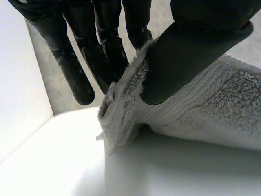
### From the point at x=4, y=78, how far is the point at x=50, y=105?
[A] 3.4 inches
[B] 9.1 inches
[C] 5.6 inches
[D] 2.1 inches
B

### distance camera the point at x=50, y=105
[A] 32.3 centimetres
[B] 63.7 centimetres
B

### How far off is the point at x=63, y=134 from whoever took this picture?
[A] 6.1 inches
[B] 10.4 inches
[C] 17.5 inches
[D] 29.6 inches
C

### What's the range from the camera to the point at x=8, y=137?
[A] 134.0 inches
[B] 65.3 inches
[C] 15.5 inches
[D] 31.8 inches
C

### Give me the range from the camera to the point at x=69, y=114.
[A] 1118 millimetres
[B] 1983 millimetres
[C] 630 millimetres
C

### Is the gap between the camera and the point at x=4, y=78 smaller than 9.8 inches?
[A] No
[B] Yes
A

